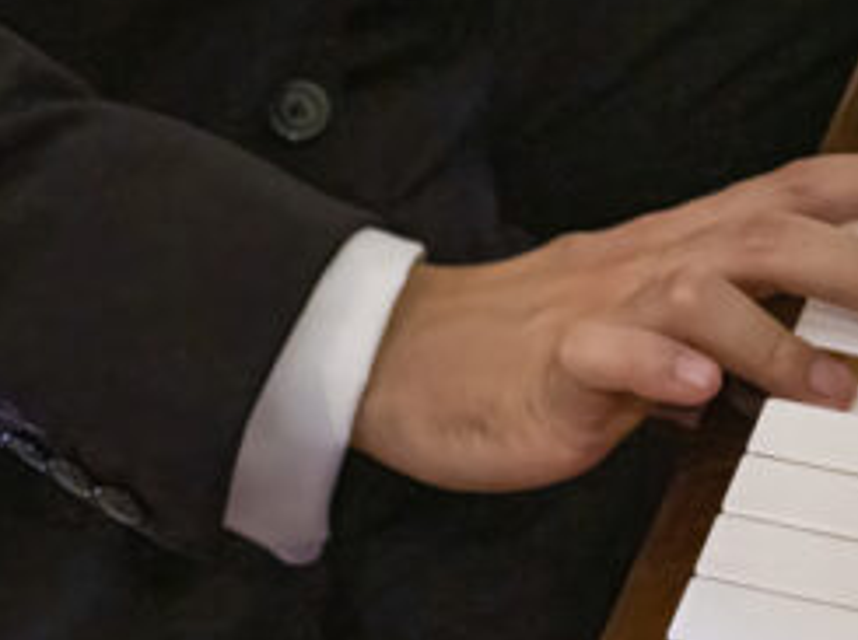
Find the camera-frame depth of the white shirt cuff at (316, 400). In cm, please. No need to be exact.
71
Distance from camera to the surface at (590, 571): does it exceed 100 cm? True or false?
False.
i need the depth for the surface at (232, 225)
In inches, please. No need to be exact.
28
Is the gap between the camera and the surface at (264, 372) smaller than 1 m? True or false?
True.
